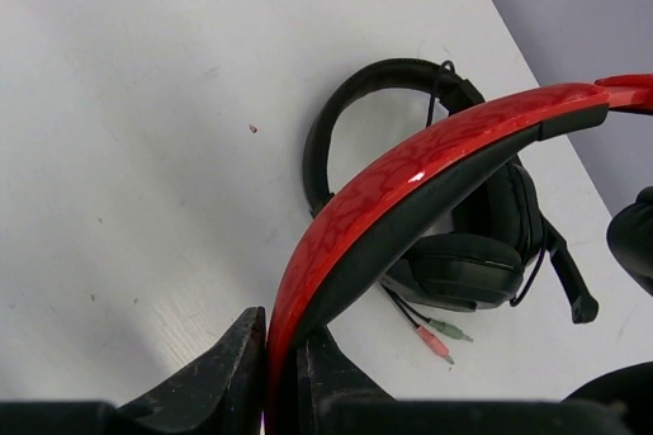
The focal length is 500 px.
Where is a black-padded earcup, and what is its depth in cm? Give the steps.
Location: (455, 266)
Edges: (457, 301), (468, 235)
Span in pixels = √((468 − 457)² + (301 − 235)²) = 67 px
Physical span ≈ 4.6 cm
Depth = focal length × physical span / span in pixels = 500 × 4.6 / 67 = 34.3 cm
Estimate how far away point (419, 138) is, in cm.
11.7
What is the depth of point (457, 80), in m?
0.372
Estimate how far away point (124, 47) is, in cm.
32.4
